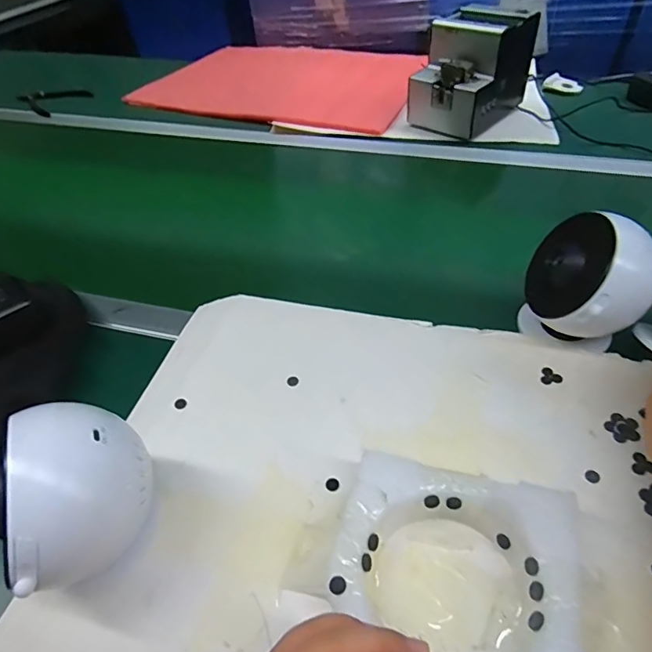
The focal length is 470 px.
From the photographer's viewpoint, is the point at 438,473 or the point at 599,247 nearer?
the point at 438,473

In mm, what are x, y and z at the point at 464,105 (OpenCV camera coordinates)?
(217, -346, 729)

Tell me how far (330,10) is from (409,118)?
441mm

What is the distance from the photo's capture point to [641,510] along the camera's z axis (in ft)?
1.08

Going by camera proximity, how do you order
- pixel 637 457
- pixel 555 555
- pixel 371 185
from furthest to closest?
1. pixel 371 185
2. pixel 637 457
3. pixel 555 555

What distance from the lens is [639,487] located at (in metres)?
0.34

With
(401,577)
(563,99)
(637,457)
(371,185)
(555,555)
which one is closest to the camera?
(555,555)

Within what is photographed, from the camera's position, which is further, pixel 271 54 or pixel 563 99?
pixel 271 54

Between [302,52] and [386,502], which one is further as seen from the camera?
[302,52]

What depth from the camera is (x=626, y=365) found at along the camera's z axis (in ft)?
1.36

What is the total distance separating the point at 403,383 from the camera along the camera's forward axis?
0.41m

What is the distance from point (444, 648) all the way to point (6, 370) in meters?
0.44

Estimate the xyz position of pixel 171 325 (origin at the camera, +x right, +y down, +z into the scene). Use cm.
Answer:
(-16.3, 0.0, 49.6)

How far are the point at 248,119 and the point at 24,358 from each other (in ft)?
1.87

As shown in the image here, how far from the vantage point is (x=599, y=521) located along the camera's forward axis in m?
0.33

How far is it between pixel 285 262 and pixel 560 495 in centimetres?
124.4

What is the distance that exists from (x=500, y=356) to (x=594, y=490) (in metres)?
0.13

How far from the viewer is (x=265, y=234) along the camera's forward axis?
143.3 centimetres

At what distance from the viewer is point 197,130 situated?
84.1 centimetres

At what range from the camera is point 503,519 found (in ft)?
1.00

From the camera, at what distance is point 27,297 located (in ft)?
1.50

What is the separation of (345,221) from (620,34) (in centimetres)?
75.9

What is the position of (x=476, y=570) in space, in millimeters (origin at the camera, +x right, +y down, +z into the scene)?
(102, 166, 309)
